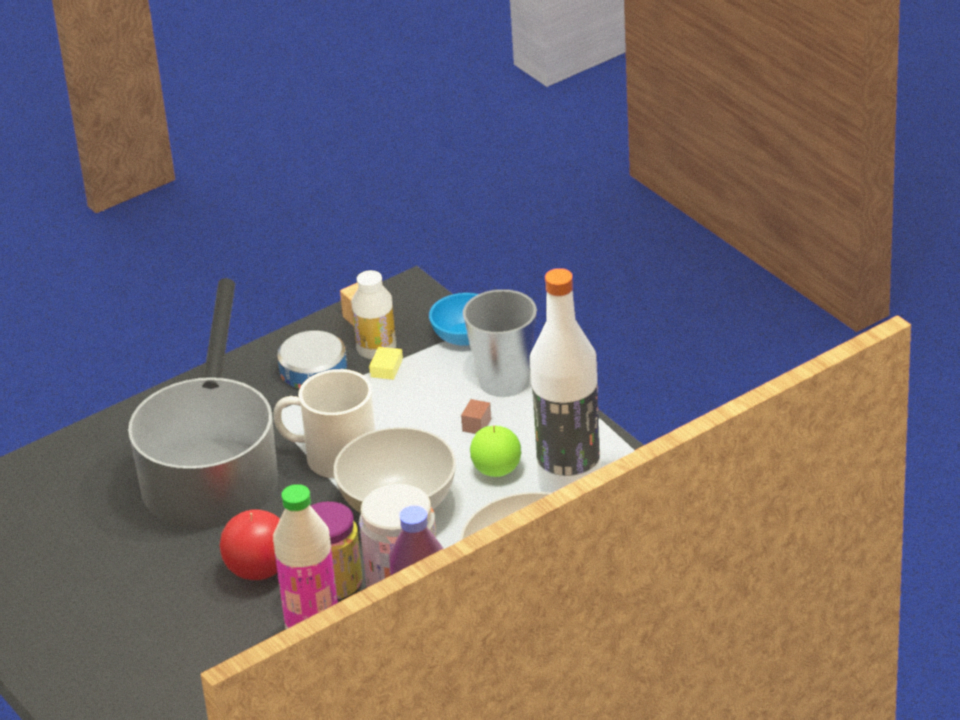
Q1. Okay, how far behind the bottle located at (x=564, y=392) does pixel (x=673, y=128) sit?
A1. 6.5 feet

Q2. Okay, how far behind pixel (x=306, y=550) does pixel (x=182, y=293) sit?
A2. 7.0 feet

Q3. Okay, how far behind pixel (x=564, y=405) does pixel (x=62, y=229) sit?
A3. 7.0 feet

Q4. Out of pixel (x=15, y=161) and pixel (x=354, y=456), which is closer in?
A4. Pixel (x=354, y=456)

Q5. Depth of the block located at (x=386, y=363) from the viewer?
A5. 11.7 feet

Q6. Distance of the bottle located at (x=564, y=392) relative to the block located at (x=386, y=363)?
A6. 1.2 feet

